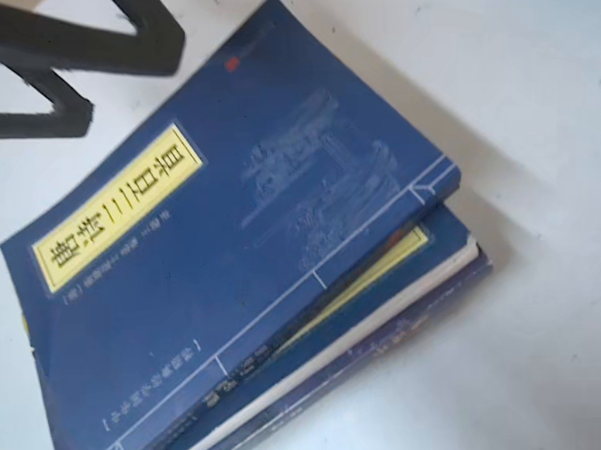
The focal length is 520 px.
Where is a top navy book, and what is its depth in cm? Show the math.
Pixel: (271, 177)
Edges: (41, 381), (368, 87)
Apparent size = sqrt((368 - 41)**2 + (381 - 87)**2) = 440 px
True size ~ 18.9 cm
Distance from the camera = focal length * true size / apparent size = 520 * 18.9 / 440 = 22.3 cm
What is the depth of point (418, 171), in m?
0.21
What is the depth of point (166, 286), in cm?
22.7
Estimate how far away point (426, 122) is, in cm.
28.3
